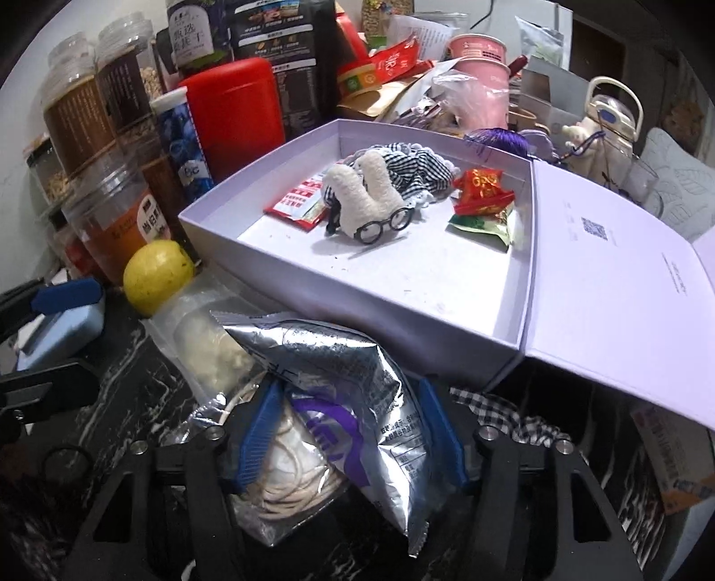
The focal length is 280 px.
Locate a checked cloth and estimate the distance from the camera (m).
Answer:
(513, 416), 0.102 m

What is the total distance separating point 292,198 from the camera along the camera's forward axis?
0.802 feet

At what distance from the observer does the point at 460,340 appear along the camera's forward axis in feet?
0.327

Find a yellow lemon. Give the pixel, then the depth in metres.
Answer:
(156, 272), 0.147 metres

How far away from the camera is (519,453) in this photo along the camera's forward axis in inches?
2.38

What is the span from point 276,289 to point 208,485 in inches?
4.41

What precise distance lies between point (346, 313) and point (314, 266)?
0.079m

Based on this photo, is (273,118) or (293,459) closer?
(293,459)

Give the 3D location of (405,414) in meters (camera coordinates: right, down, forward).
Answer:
(0.019, 0.039, 0.091)

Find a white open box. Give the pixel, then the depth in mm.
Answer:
(358,308), 120 mm

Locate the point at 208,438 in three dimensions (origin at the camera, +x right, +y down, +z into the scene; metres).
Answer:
(-0.044, 0.041, 0.069)

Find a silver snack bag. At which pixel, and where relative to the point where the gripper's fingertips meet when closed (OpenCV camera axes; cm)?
(353, 384), offset (-0.1, -0.6, -2.8)

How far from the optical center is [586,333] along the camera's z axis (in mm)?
81

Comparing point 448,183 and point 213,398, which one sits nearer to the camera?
point 213,398

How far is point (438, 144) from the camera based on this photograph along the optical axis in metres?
0.233

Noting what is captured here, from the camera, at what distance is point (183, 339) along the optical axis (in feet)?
0.445

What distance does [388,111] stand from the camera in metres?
0.270

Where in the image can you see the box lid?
(626,303)

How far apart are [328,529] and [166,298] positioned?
0.169m

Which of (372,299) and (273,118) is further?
(273,118)

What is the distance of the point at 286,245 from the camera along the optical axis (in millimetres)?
213

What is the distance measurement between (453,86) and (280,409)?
12.03 inches
